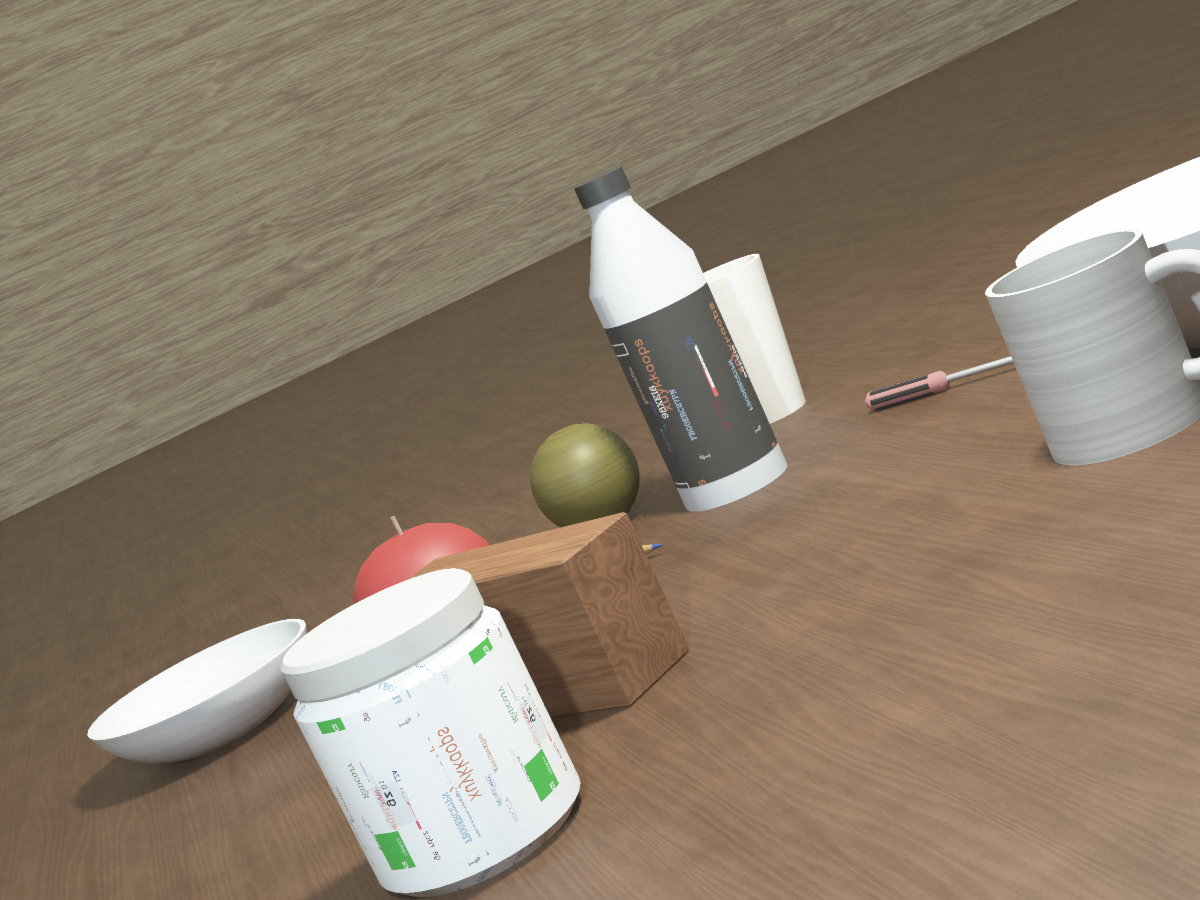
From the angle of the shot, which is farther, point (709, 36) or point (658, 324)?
point (709, 36)

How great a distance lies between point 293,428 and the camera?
248.3 cm

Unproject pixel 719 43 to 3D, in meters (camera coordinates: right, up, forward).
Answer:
(0.248, 0.842, 3.604)

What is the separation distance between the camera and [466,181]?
136.56 inches

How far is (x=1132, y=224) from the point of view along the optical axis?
3.183 ft

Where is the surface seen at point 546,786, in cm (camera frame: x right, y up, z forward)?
(-2.0, -12.3, 63.5)

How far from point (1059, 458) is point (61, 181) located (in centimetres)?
278.9

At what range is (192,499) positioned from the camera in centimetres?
219.3

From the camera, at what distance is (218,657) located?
1.055m

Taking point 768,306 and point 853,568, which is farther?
point 768,306

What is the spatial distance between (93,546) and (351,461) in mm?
493

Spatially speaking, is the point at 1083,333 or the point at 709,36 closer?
the point at 1083,333

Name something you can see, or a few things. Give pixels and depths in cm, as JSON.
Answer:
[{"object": "ball", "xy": [584, 475], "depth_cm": 102.5}, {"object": "jar", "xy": [431, 734], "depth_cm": 61.2}]

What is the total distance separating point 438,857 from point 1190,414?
38.3 centimetres

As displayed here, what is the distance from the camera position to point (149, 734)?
932 millimetres

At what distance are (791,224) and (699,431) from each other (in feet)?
4.035

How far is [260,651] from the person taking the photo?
3.432 ft

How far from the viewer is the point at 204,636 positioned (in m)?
1.300
